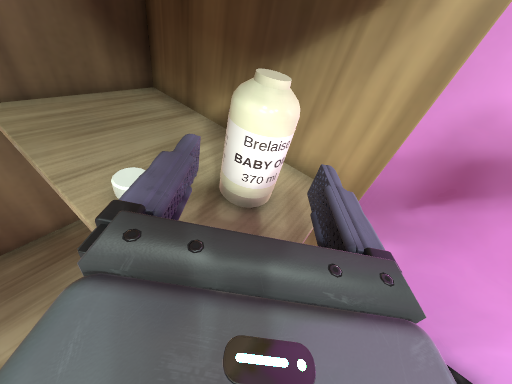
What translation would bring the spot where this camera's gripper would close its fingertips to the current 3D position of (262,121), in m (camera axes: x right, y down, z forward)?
(0.004, -0.040, 0.020)

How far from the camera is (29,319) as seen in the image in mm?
334

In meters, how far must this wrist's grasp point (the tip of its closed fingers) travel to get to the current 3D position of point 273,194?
0.124

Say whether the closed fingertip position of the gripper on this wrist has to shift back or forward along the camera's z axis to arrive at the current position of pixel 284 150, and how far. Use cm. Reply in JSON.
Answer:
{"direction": "forward", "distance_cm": 5.0}

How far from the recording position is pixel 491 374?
2.465ft

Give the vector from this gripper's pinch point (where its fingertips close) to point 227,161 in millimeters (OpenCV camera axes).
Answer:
(-31, -13, 62)

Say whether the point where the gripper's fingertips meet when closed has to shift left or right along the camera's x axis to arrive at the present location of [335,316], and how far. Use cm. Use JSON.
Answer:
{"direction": "right", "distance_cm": 1.9}

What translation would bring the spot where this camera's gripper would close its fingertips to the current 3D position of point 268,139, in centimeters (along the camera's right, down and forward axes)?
(0.9, -2.8, 3.0)

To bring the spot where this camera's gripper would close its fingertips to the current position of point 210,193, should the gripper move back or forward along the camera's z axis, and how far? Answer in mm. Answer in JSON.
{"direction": "forward", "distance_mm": 96}

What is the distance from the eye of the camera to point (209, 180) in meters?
0.265

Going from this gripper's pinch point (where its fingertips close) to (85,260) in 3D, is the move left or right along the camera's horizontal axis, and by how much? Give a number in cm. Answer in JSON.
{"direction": "left", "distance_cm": 4.3}

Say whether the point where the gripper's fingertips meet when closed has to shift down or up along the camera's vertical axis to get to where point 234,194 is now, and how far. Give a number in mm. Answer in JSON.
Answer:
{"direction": "down", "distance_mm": 21}

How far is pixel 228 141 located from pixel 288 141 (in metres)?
0.058

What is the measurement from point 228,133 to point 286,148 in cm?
5.8

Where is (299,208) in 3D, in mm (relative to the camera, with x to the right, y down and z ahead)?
(55, 21, 264)

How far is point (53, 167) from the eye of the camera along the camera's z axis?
0.225 metres

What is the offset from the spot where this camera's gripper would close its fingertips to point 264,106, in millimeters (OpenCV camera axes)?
(5, -51, 16)

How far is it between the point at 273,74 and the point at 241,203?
131mm

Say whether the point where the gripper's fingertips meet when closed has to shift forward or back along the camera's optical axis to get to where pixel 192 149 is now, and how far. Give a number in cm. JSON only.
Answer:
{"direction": "back", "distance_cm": 2.9}

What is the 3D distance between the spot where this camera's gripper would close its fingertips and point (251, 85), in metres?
0.074
